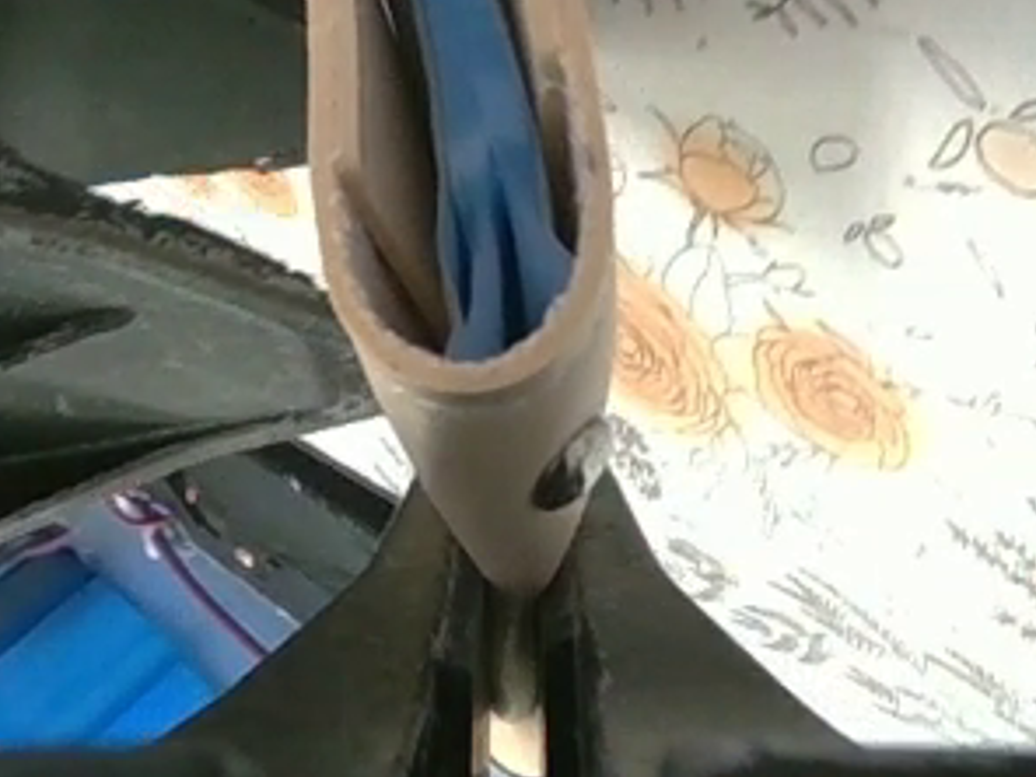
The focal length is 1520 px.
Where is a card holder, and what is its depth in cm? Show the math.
Position in the image: (456, 117)
Edge pixels: (309, 63), (585, 17)
Size in pixels = √((585 − 309)² + (63 − 17)²) = 280 px
Physical size ≈ 1.7 cm
Depth = focal length × physical size ÷ size in pixels = 1520 × 1.7 ÷ 280 = 9.2 cm
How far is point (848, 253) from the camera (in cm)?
19.0
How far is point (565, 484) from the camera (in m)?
0.10
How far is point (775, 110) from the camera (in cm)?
18.1
